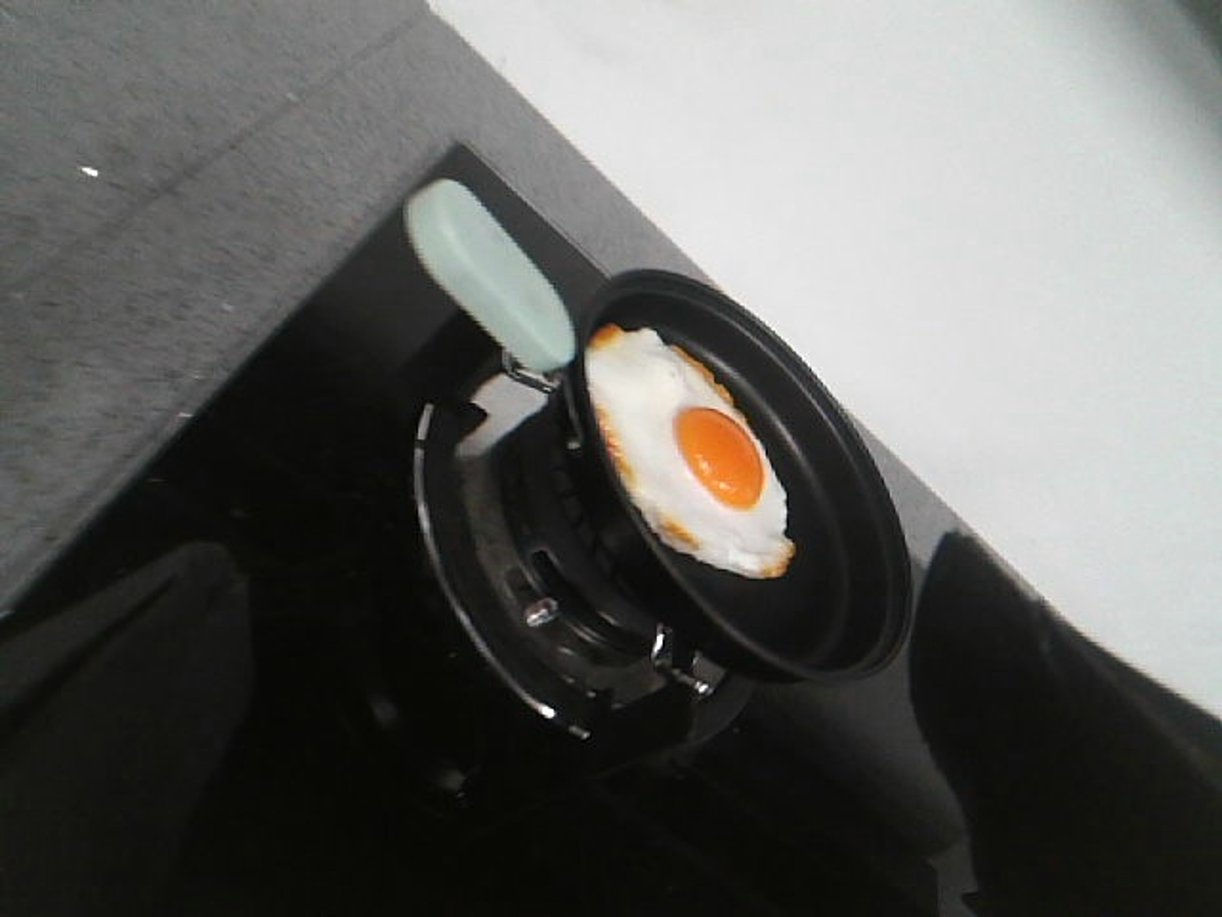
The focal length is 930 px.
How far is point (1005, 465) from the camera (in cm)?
65.1
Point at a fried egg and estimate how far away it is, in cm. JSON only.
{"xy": [692, 453], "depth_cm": 33.5}
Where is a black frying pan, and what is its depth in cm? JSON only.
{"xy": [841, 554], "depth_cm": 38.1}
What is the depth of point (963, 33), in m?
0.49
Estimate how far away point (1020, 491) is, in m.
0.66
